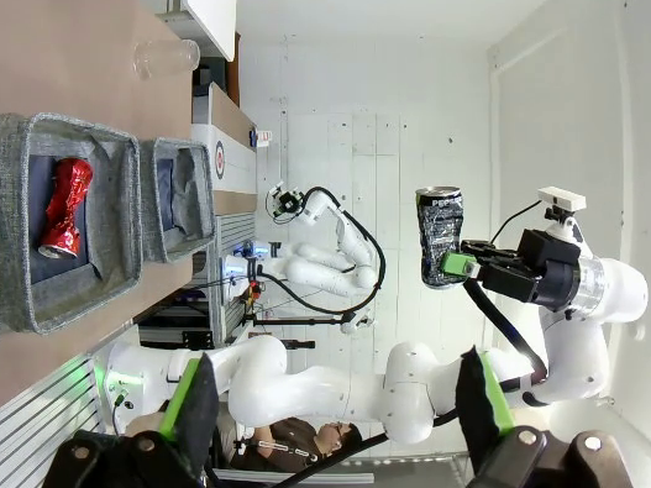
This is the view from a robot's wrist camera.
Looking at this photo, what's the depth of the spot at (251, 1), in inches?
113.1 inches
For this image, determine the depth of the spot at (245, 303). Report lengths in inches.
99.8 inches
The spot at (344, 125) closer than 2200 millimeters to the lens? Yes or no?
No
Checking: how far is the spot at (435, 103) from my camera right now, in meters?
3.596 meters
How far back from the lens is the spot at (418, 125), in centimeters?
362.2 centimeters
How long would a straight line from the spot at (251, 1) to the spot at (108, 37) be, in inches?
105.1 inches
